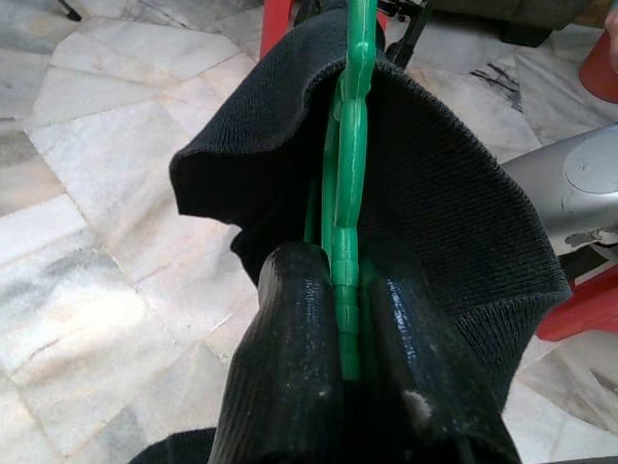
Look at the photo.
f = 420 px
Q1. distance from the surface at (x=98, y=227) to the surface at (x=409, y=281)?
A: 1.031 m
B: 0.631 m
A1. A: 1.031 m

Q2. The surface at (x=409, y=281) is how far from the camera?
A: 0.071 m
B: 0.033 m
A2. A: 0.071 m

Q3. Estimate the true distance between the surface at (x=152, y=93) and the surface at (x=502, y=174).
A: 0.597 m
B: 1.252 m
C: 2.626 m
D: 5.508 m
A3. B: 1.252 m

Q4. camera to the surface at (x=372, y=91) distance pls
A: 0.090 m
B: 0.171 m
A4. A: 0.090 m

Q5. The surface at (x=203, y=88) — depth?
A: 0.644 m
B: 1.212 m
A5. B: 1.212 m

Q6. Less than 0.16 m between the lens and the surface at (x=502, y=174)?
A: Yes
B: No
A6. A: Yes

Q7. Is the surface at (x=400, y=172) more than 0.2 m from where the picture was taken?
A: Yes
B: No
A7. B: No

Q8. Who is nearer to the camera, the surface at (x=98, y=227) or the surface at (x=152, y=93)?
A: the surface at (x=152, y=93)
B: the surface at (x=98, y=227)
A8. B: the surface at (x=98, y=227)

